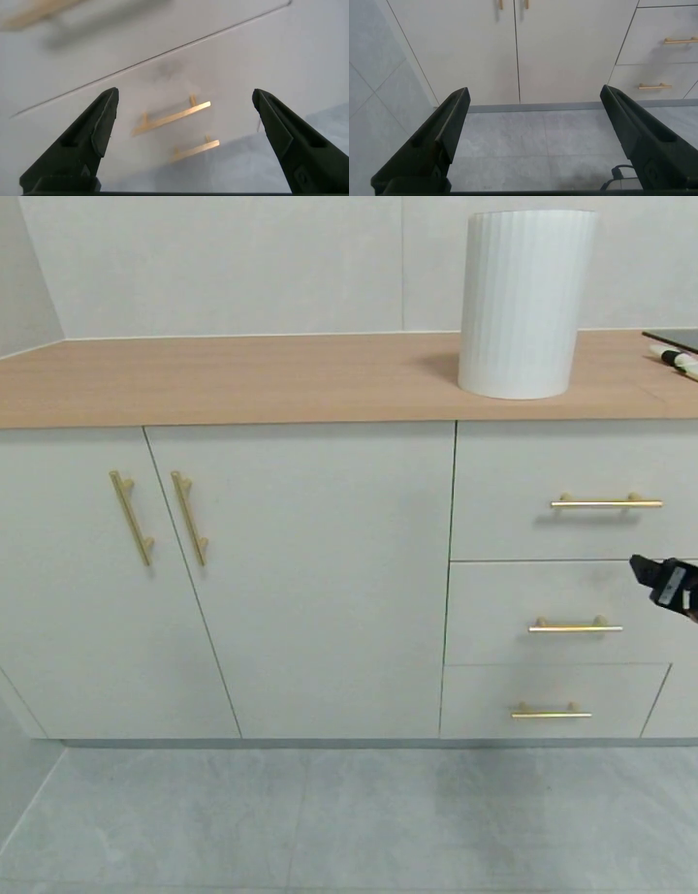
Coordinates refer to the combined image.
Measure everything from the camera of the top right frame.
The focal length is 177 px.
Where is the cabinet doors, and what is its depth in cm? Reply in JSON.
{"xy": [518, 49], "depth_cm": 71.3}
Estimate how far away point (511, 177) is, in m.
0.77
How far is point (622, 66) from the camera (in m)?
0.78
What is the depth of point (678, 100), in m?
1.01
